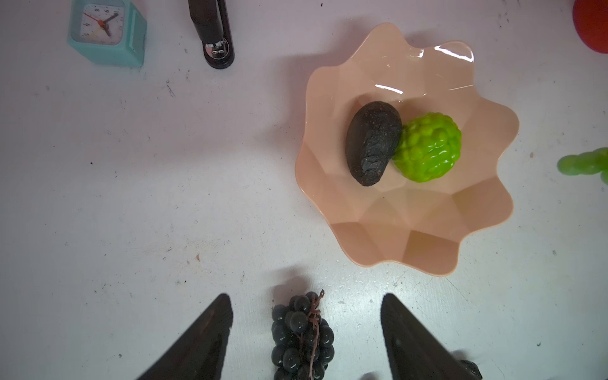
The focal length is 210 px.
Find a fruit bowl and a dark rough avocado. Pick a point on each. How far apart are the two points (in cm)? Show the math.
Fruit bowl: at (406, 222), depth ≈ 26.8 cm
Dark rough avocado: at (374, 128), depth ≈ 22.7 cm
Difference in the image plane ≈ 11.3 cm
Depth difference = 26.8 − 22.7 = 4.1 cm
Straight-line distance = √(difference in the image plane² + depth difference²) = √(11.3² + 4.1²) = 12.0 cm
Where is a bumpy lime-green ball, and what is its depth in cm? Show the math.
Location: (427, 153)
Opposite edges: (408, 122), (446, 172)
Size in the image = √((446 − 408)² + (172 − 122)²) = 63 px
Physical size ≈ 6.5 cm
Distance = focal length × physical size / size in the image = 210 × 6.5 / 63 = 21.7 cm
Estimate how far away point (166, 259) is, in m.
0.257
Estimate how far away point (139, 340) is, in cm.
24.9
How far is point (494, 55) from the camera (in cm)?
31.8
